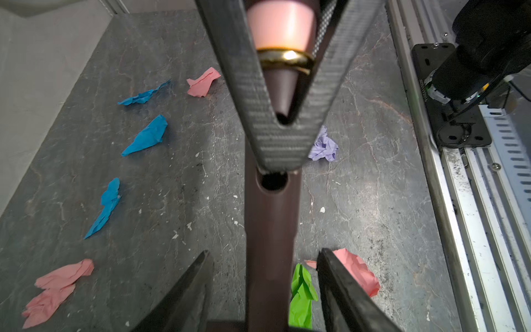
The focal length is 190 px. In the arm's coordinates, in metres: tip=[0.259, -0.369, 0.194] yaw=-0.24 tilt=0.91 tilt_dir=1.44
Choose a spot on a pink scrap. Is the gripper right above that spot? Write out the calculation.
Pink scrap: at (200, 85)
Going straight down, the gripper lands at: (263, 265)
Gap right in the picture ≈ -0.144 m
Gap up in the picture ≈ 0.283 m
Picture right, in the arm's axes = (cos(yaw), sin(yaw)) = (cos(-0.24), sin(-0.24)) = (0.971, -0.238)
Picture up, in the arm's axes = (-sin(yaw), cos(yaw)) = (0.238, 0.971)
Move = gap right × picture right + gap up × picture up = -0.144 × (0.971, -0.238) + 0.283 × (0.238, 0.971) = (-0.072, 0.309) m
New position = tip + move = (0.259, -0.369) + (-0.072, 0.309) = (0.187, -0.060) m
Length of the move = √((-0.072)² + 0.309²) = 0.317 m
Lined up (within 0.02 m)? 0.317 ≥ 0.02, so no
